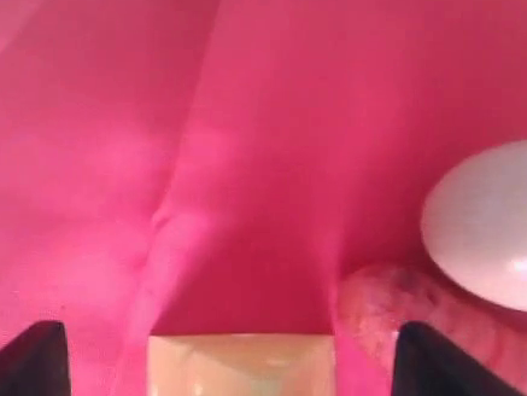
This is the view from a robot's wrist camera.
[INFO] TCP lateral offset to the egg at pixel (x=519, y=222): 2.5 in right
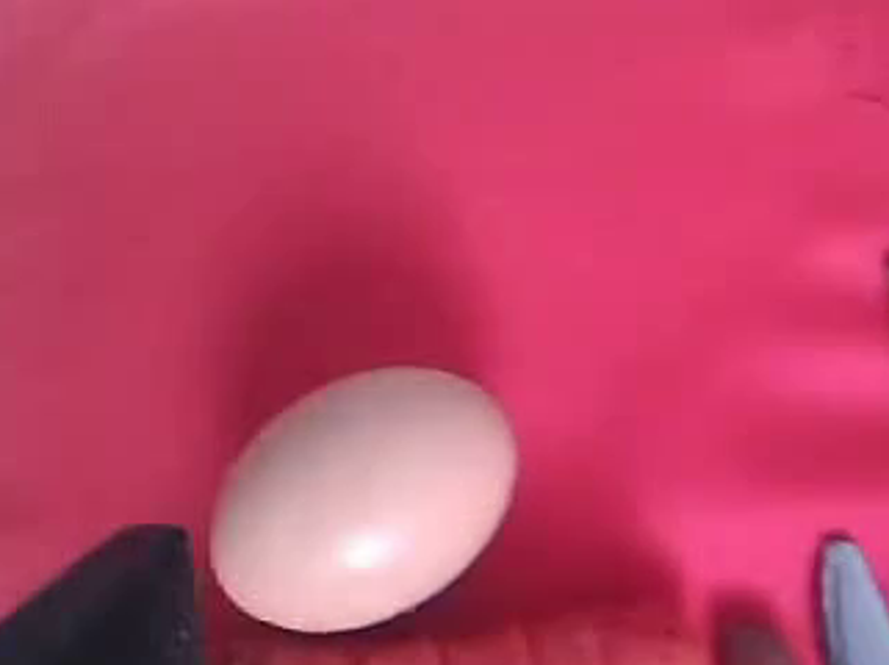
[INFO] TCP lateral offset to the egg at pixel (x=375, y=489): 1.4 in left
